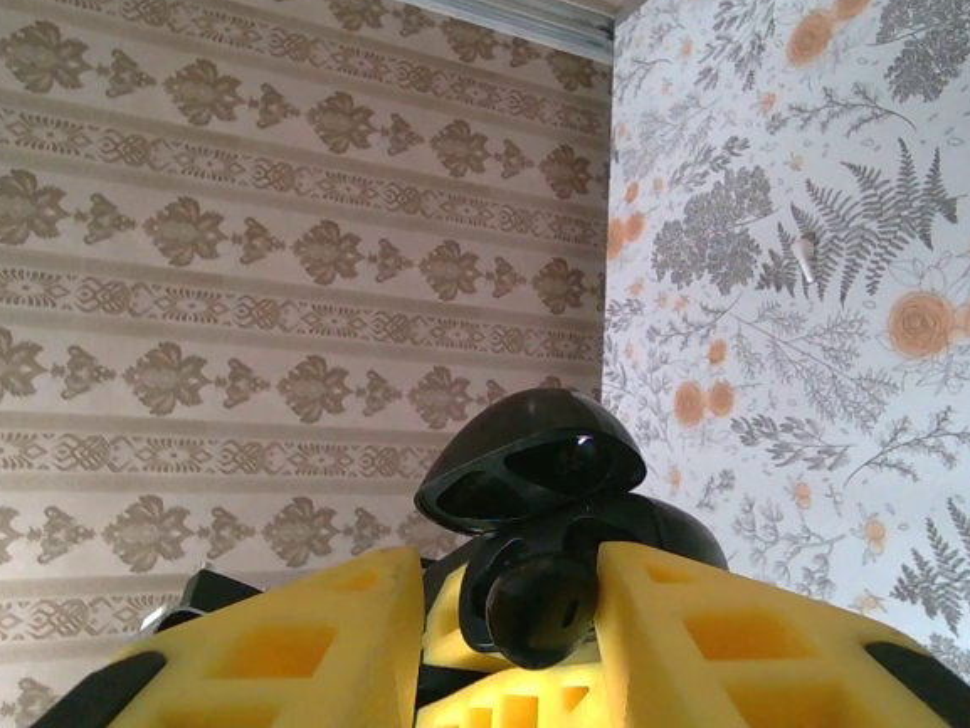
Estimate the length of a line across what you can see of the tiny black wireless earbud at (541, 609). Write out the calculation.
Actual size ~ 1.6 cm
Edge pixels: (541, 555), (541, 668)
Apparent size = 668 - 555 = 113 px
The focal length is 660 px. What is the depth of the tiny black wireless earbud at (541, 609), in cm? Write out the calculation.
Depth = focal length * actual size / apparent size = 660 * 1.6 / 113 = 9.3 cm
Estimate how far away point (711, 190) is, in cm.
57.8
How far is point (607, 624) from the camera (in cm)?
8.8
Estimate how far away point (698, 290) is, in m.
0.581
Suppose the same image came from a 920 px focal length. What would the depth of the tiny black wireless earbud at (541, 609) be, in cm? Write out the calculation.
Depth = focal length * actual size / apparent size = 920 * 1.6 / 113 = 13.0 cm
